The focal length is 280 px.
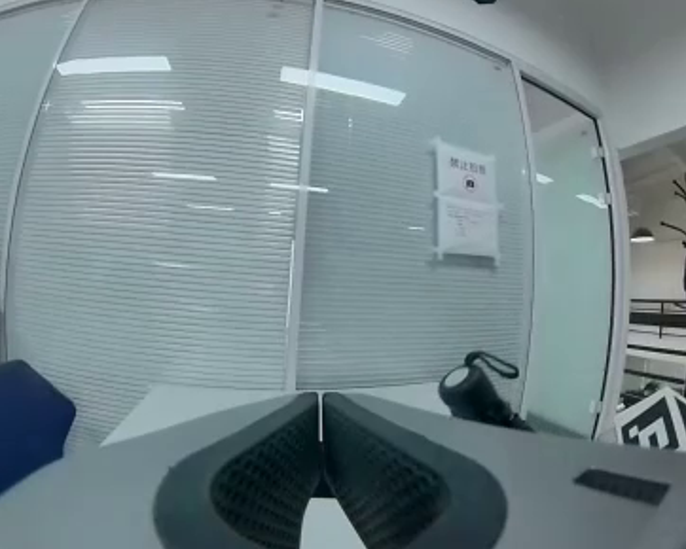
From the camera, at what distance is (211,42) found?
0.807m

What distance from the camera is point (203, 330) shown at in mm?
832

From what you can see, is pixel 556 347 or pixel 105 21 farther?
pixel 556 347

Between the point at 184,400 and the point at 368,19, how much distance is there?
1.610 meters

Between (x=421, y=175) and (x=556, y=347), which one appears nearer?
(x=421, y=175)

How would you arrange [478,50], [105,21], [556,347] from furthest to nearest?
[556,347] → [478,50] → [105,21]

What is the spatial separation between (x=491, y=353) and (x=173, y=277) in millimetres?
1247

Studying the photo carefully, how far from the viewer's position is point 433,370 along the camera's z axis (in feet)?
3.480

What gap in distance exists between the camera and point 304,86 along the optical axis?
0.907 metres

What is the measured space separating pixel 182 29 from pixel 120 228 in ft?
2.635

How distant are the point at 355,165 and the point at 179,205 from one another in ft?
1.994

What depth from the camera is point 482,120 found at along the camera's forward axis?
1128 mm

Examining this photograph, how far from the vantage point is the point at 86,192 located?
708mm

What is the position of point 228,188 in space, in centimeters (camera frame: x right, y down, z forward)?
(-36.5, -27.5, 84.5)

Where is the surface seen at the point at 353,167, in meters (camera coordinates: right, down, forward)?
(0.040, -0.375, 0.961)

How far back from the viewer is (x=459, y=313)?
109.0cm

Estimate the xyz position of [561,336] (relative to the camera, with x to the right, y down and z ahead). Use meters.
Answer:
(1.148, 0.335, 1.317)

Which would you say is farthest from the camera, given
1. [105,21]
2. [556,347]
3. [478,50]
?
[556,347]

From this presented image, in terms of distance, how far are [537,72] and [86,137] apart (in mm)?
2181

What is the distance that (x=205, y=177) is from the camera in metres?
0.823

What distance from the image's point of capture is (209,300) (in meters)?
0.836

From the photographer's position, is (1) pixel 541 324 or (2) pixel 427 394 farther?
(1) pixel 541 324

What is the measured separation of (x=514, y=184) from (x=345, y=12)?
106.7 centimetres
